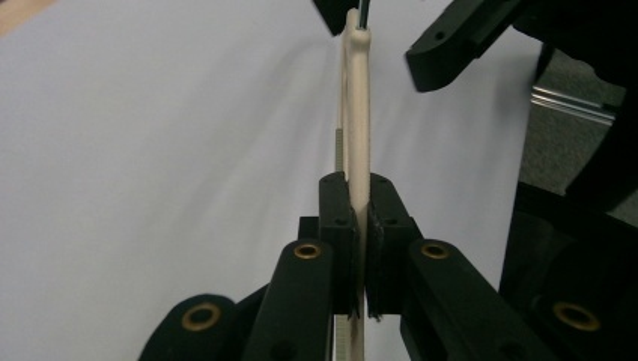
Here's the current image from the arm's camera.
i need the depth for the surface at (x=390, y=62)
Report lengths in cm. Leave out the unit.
30.4
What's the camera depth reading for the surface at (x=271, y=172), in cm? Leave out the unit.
24.5
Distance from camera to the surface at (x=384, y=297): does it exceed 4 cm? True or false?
true
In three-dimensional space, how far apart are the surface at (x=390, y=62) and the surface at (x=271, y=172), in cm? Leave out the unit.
15.8
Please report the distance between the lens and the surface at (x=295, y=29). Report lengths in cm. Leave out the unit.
33.1
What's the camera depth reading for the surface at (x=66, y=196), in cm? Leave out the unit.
23.7
